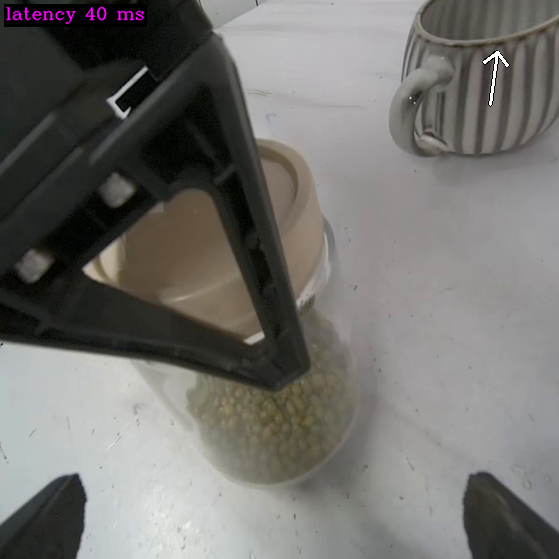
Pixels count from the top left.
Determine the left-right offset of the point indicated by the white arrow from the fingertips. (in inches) It's 4.7in to the right.
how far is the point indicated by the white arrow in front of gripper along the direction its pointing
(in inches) Something like 6.7in.
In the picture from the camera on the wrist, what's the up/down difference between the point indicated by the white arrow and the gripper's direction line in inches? The point indicated by the white arrow is 3.8in up.
